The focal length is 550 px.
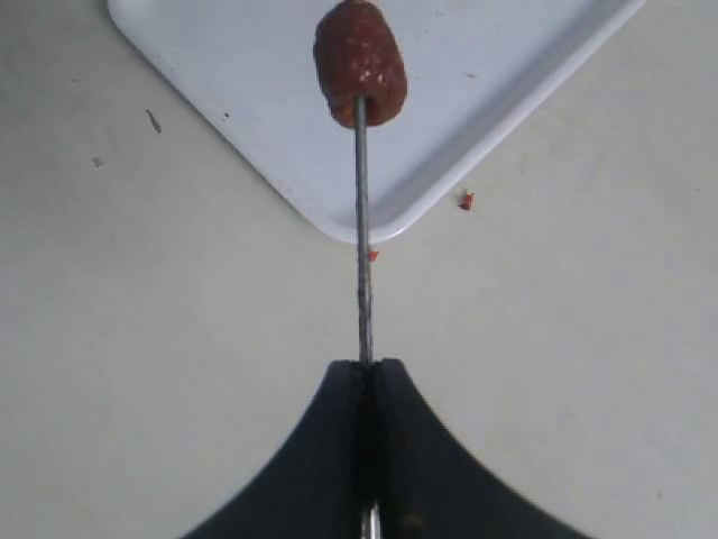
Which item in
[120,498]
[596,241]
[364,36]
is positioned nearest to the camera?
[364,36]

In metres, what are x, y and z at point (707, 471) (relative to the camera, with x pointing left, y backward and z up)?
(-0.141, -0.224, -0.090)

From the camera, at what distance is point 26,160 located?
260mm

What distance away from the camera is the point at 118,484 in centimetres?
22.5

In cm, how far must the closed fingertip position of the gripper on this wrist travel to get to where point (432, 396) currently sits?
11.9

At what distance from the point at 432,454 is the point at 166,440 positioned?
18.1cm

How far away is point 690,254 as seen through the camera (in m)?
0.245

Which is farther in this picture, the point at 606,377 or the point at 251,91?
the point at 251,91

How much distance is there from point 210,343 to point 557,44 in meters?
0.213

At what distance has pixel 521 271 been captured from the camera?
24.4 cm

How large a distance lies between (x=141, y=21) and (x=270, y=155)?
9.5 cm

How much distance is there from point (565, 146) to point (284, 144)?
0.131 metres

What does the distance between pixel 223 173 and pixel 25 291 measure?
10.0cm

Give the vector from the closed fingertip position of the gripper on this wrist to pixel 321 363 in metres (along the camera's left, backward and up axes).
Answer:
(0.017, -0.116, -0.016)

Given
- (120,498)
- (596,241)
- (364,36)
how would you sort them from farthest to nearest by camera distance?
(596,241)
(120,498)
(364,36)

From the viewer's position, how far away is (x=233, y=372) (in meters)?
0.235

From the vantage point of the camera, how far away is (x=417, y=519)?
64 millimetres

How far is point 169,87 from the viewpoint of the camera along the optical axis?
26.8 centimetres

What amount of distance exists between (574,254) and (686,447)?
88 millimetres

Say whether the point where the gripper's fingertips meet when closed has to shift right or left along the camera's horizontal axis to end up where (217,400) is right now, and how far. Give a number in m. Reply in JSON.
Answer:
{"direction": "left", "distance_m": 0.060}

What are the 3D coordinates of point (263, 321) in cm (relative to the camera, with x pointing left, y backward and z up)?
(4.1, -24.0, -3.2)

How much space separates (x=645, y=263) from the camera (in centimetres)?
24.4

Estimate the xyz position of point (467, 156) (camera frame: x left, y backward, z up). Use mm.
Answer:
(-50, -250, 41)

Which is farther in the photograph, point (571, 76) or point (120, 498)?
point (571, 76)

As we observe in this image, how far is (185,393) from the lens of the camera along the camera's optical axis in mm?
233

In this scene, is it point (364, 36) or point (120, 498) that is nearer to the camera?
point (364, 36)

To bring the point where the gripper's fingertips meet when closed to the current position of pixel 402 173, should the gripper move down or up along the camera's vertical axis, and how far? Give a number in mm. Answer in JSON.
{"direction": "up", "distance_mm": 68}
